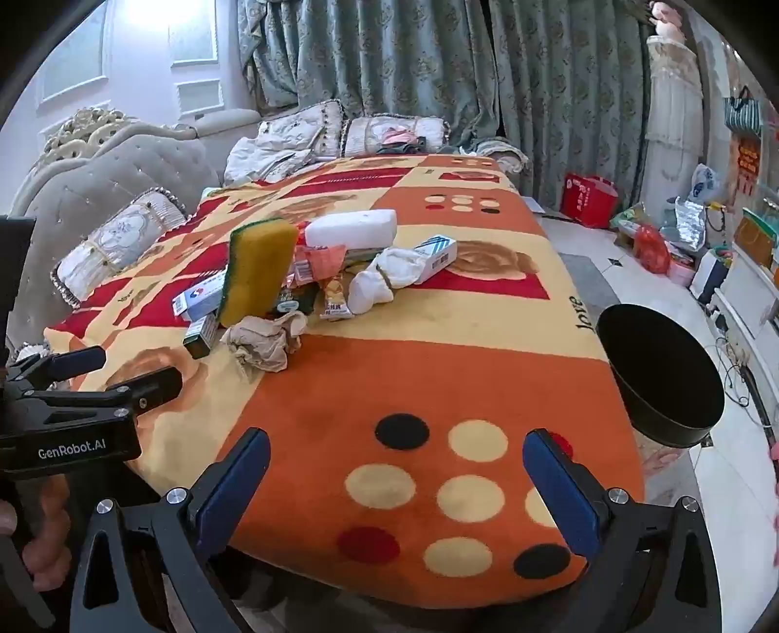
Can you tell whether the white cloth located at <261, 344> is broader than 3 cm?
Yes.
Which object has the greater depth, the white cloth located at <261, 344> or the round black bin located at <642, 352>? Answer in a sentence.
Seen from the camera, of the white cloth located at <261, 344> and the round black bin located at <642, 352> the further one is the round black bin.
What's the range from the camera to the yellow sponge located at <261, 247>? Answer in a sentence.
From where the picture was taken, the yellow sponge located at <261, 247> is about 20.5 cm away.
